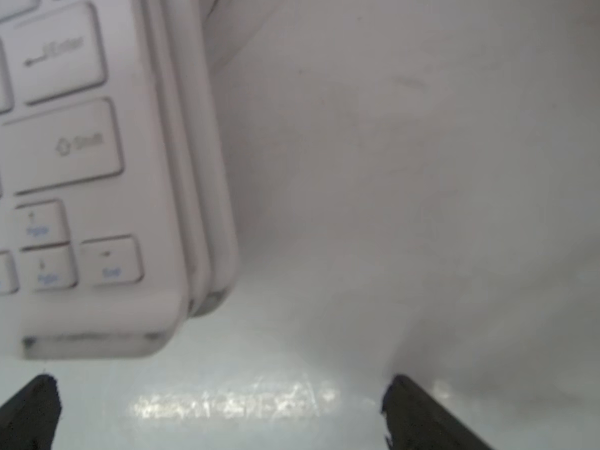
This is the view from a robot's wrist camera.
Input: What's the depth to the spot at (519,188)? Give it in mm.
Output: 105 mm
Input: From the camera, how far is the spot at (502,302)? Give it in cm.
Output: 11.1 cm
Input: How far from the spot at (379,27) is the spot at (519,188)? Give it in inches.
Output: 2.1 in
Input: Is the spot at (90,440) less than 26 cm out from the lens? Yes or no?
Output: yes
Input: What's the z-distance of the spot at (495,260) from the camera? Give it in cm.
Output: 10.9 cm
